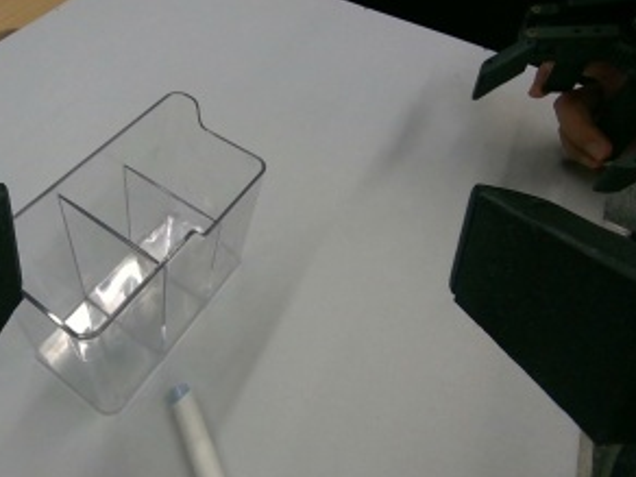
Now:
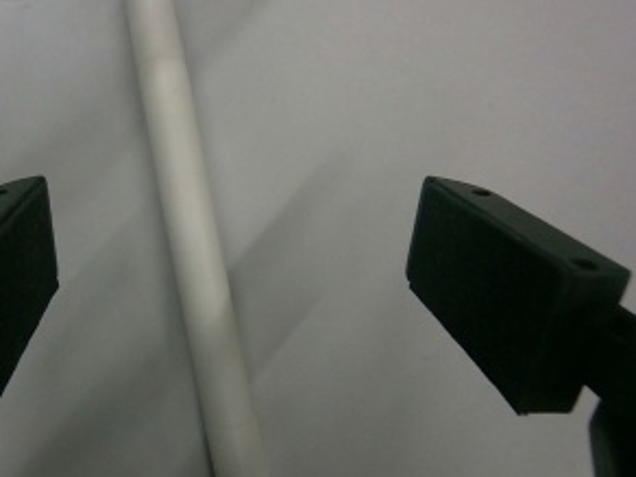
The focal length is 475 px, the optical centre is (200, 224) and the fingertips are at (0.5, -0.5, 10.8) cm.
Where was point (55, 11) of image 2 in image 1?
[135, 418]
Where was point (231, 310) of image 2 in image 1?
out of view
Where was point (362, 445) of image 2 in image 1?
out of view
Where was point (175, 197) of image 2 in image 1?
out of view
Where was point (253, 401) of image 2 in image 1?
out of view
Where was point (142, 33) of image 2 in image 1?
[186, 427]
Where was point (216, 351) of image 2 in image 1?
out of view
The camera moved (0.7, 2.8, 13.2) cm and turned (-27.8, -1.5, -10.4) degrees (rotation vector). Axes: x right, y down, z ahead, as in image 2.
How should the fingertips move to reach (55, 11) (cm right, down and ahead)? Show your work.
In image 1: (135, 418)
Lens distortion: small
Without the rotation = (135, 418) rotated by (27.8, 1.5, 10.4) degrees = (140, 166)
Disparity in y = 166 - 11 = 155 px
Pixels from centre = 166 - 224 = -58 px
Depth = (focal length · move down - pixels from centre · move ahead) / disparity = (475 · 2.8 - (-58) · 13.2) / 155 = (1330 - (-765.6)) / 155 = 2095.6 / 155 = 13.5 cm
Right of the camera = (x - centre x) · depth / focal length = (55 - 200) · 13.5 / 475 = -4.1 cm
Down from the camera = (y - centre y) · depth / focal length = (11 - 224) · 13.5 / 475 = -6.1 cm
From the fingertips = (right, down, depth) - fingertips = (-4.1, -6.1, 13.5) - (0.5, -0.5, 10.8) = (-4.6, -5.6, 2.7) cm
Would the fingertips close on that exact spot? no
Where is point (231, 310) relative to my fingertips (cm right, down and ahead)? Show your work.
In image 1: out of view, so can't triangulate
Estimated depth ≈ 11.8 cm
Right of the camera = (x - centre x) · depth / focal length = (231 - 200) · 11.8 / 475 = 0.8 cm
Down from the camera = (y - centre y) · depth / focal length = (310 - 224) · 11.8 / 475 = 2.1 cm
From the fingertips = (right, down, depth) - fingertips = (0.8, 2.1, 11.8) - (0.5, -0.5, 10.8) = (0.3, 2.6, 1.0) cm
Would the fingertips close on that exact spot? no
